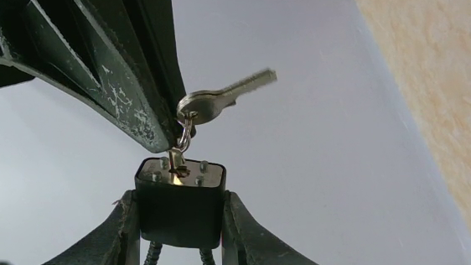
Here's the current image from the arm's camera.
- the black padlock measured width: 3 cm.
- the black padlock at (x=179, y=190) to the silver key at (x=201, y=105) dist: 3 cm.
